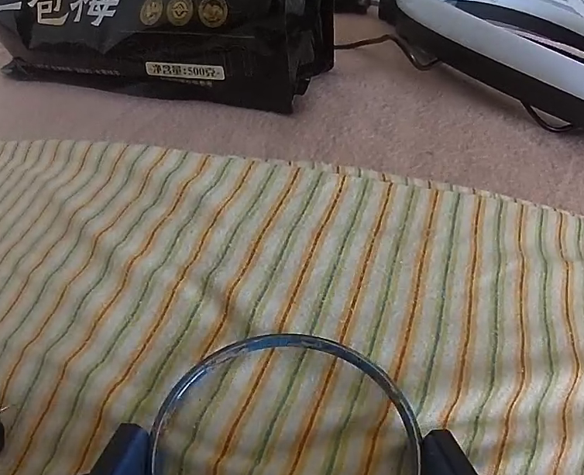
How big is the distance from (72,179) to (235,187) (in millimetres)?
74

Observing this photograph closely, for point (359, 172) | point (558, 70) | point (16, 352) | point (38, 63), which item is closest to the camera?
point (16, 352)

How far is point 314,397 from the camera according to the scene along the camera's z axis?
4.93 inches

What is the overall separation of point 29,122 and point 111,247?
13.7cm

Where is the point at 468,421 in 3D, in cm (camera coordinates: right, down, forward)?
(4.9, 4.9, 11.9)

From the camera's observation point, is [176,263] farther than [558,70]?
No

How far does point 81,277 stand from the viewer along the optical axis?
0.508ft

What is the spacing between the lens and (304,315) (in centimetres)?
14.4

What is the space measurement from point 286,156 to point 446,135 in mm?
82

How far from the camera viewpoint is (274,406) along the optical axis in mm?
123

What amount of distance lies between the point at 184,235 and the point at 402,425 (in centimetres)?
9.8

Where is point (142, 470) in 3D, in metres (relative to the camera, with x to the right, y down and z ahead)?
(-0.037, 0.056, 0.102)

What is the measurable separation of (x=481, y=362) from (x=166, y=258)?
0.356 ft

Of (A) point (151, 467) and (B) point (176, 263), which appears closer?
(A) point (151, 467)

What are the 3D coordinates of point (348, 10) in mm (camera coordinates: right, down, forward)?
(44, -180, 345)

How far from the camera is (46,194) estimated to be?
0.615 feet

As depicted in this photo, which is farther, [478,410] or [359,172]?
[359,172]

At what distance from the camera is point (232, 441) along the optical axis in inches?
4.55

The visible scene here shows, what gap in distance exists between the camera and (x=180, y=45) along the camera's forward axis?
0.226m

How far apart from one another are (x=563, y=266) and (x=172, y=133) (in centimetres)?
18.1

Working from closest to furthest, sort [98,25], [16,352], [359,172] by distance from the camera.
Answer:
[16,352] → [359,172] → [98,25]

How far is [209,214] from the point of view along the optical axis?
6.87 inches

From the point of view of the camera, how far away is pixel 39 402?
12.2 cm
